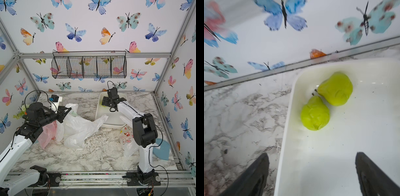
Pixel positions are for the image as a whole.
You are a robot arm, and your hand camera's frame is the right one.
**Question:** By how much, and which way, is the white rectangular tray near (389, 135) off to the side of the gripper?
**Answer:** Right: 0.17 meters

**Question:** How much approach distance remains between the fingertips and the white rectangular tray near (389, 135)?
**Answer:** Around 0.11 meters

